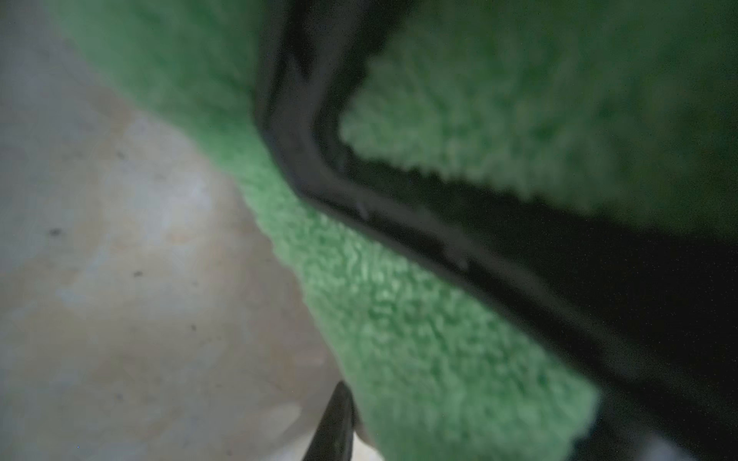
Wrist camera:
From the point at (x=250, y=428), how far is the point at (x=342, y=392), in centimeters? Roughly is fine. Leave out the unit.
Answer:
3
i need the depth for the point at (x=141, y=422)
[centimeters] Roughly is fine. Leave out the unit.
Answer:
7
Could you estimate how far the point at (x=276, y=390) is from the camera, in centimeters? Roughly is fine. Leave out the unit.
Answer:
8
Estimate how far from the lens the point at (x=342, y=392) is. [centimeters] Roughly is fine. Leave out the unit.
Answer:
9
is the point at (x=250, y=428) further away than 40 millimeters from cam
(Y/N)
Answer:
Y.
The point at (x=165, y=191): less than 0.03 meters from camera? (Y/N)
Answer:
N.
